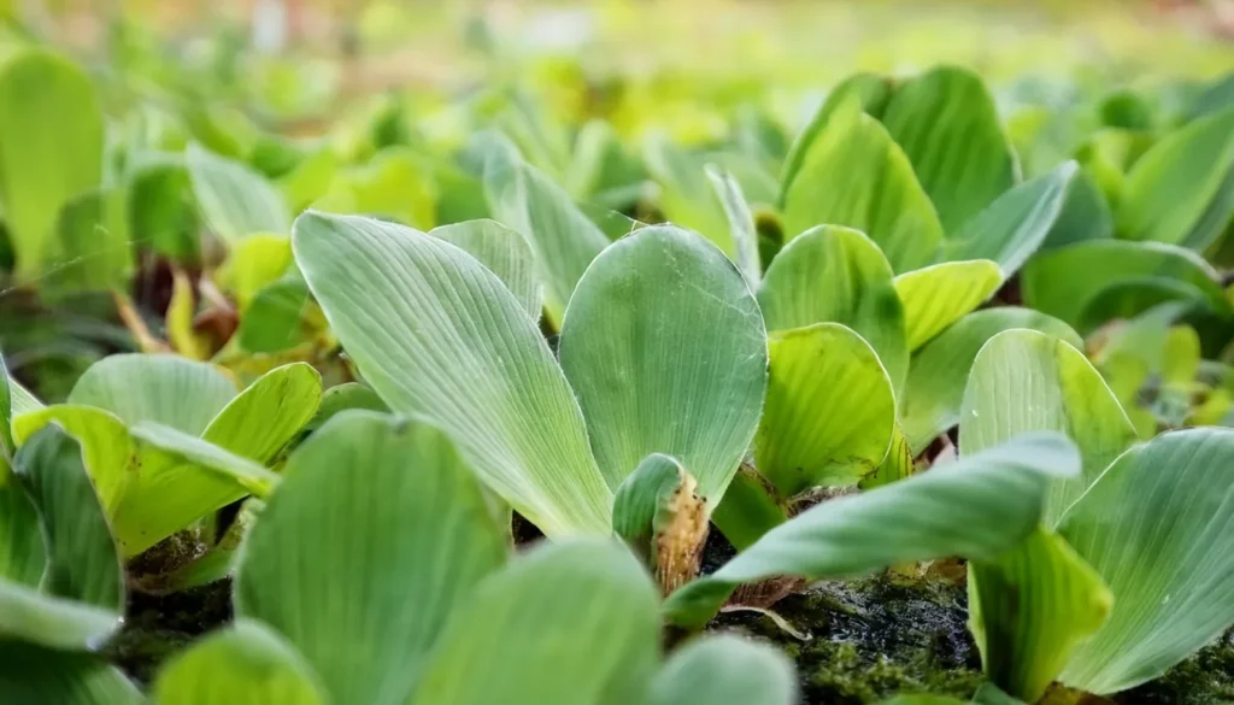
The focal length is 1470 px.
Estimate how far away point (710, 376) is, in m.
0.322
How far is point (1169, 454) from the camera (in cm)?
30.3
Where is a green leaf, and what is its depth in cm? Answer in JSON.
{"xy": [897, 522], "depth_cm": 24.8}
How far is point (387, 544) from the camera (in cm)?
25.7
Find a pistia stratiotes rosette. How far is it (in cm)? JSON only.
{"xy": [615, 387], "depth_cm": 32.8}
